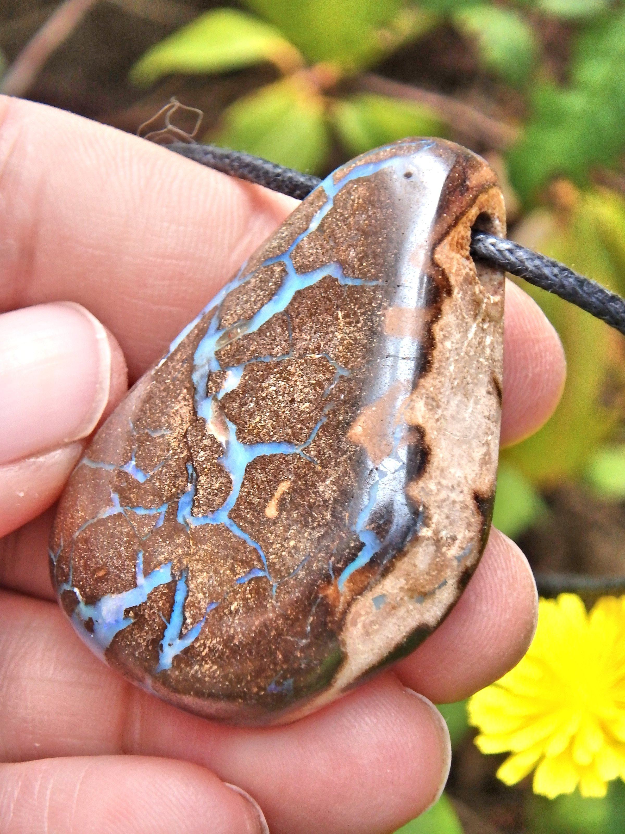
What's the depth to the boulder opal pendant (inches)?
~4.0in

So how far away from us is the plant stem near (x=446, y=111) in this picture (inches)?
~6.8in

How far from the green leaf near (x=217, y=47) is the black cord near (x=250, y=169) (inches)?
~1.9in

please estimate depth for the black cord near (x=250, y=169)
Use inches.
~4.7in

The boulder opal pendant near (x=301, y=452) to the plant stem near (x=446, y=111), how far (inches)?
~3.4in

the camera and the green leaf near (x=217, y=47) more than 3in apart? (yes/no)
Yes

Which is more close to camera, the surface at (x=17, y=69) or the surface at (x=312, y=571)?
The surface at (x=312, y=571)

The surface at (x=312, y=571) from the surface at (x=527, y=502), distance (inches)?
~2.1in

